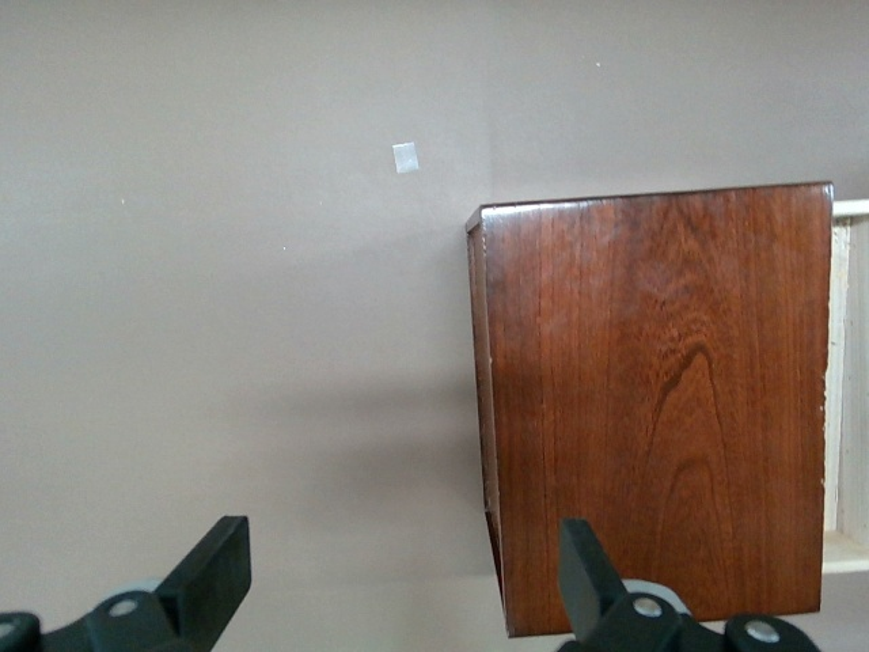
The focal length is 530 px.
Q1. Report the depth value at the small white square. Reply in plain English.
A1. From the viewpoint of this photo, the small white square is 22.3 inches away.

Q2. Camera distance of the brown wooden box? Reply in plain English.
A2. The brown wooden box appears at a camera distance of 15.4 inches.

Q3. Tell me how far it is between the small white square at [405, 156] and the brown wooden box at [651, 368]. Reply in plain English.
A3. A string stretched from the small white square at [405, 156] to the brown wooden box at [651, 368] would measure 13.4 inches.

